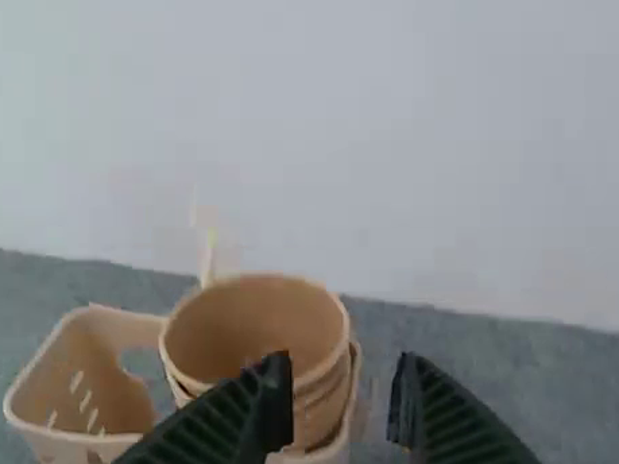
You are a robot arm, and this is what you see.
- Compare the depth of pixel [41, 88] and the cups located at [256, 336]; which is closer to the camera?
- The cups located at [256, 336].
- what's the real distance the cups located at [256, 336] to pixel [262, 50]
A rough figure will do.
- Around 22 cm.
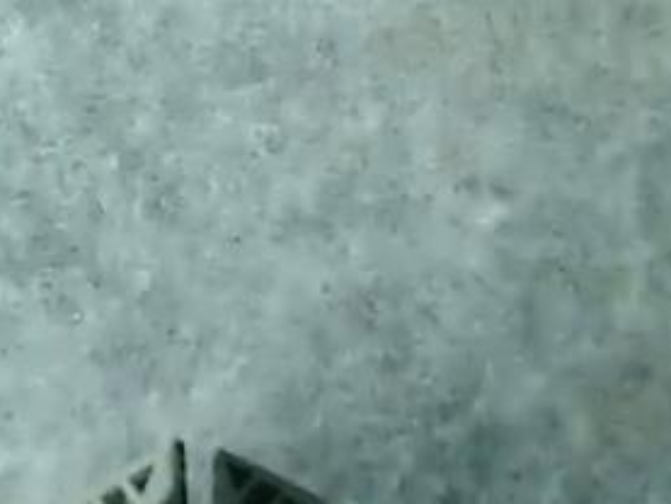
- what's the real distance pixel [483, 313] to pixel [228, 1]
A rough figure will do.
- Around 6 cm.
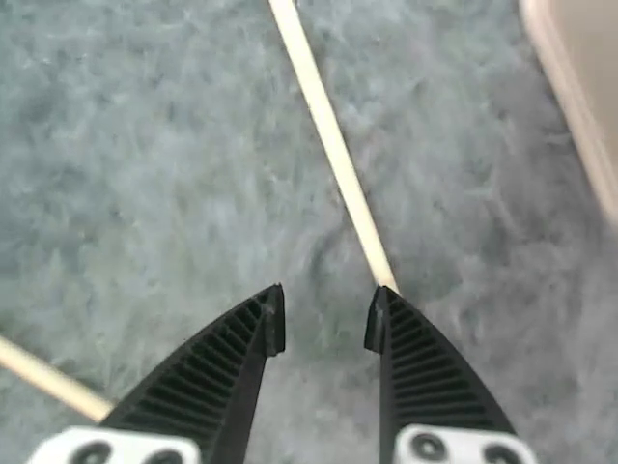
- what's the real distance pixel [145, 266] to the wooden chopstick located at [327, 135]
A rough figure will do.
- Around 7 cm.
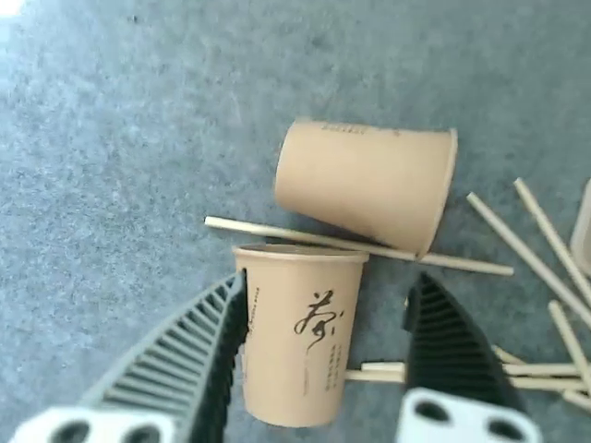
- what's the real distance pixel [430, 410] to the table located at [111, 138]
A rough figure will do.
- Around 27 cm.
